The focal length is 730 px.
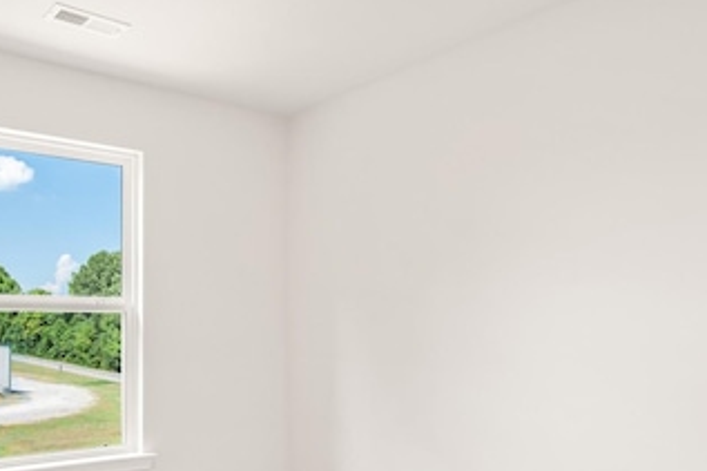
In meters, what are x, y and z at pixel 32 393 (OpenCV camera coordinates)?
(-1.47, 0.72, 3.15)

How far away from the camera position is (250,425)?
3814 millimetres

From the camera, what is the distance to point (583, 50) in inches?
113

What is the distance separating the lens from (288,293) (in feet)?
13.3

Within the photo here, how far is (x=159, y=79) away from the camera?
11.6ft

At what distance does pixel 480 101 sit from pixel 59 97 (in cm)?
185

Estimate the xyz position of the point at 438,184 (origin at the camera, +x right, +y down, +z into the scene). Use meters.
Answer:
(0.36, -0.21, 3.33)

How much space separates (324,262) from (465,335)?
0.99 meters

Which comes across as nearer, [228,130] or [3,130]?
[3,130]

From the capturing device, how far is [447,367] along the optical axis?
10.5 ft

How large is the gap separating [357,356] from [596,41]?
1.72 metres

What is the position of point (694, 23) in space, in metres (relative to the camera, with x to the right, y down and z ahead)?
(1.07, -0.66, 2.57)

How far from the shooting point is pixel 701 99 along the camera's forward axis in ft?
8.29

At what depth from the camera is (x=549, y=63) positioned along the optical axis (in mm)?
2963

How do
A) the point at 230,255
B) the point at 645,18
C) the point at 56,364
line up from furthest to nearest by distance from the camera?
the point at 230,255, the point at 56,364, the point at 645,18

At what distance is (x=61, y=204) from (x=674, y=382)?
2645mm

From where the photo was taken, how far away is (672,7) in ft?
8.64

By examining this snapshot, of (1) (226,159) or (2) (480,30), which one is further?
(1) (226,159)

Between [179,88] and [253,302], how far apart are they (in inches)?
45.7

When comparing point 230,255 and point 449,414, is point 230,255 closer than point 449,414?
No

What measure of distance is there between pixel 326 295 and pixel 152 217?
38.5 inches

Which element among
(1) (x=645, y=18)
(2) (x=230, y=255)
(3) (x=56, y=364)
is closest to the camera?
(1) (x=645, y=18)

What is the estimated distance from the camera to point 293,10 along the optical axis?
288 centimetres
